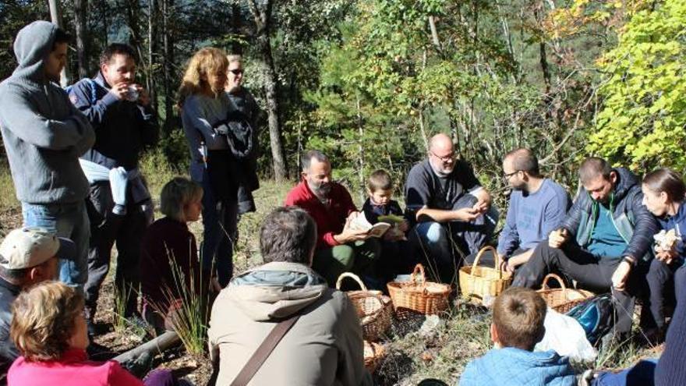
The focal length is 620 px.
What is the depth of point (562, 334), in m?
3.26
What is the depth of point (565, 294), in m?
3.89
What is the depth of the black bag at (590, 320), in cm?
352.9
